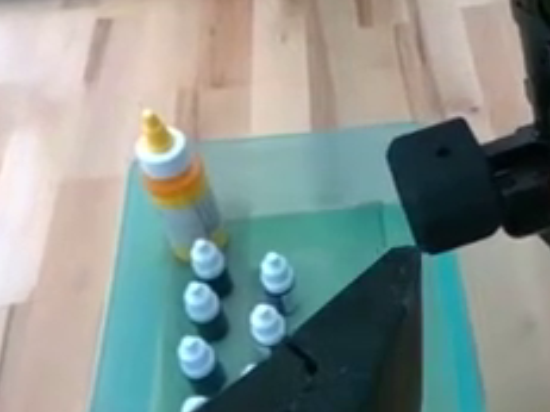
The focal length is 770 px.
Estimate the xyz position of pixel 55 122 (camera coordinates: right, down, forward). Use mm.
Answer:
(-157, -64, 621)

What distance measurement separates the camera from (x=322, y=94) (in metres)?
0.598

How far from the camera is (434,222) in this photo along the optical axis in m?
0.305

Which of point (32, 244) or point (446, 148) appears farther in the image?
point (32, 244)

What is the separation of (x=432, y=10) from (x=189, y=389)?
36.6cm

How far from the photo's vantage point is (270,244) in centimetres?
51.8

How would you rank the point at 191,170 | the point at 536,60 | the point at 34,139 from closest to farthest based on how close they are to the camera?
1. the point at 536,60
2. the point at 191,170
3. the point at 34,139

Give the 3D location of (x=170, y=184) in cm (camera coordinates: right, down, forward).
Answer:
(-5.6, -1.3, 45.9)

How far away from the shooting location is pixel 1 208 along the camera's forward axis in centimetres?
57.6

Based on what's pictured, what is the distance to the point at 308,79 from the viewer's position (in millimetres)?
610

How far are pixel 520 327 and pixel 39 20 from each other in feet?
1.595

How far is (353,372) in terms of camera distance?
0.070 meters

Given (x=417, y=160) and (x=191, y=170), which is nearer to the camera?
(x=417, y=160)

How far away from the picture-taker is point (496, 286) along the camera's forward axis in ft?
1.532

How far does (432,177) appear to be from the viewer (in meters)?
0.309

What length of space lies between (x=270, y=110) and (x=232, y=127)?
0.101ft

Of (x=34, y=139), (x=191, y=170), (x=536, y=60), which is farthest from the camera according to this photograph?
(x=34, y=139)

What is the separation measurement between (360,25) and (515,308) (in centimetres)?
29.4

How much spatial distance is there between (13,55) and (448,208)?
482 millimetres

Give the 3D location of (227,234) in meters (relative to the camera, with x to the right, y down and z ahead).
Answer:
(-0.027, 0.018, 0.520)

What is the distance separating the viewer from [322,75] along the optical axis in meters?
0.611

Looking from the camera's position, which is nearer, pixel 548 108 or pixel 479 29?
pixel 548 108
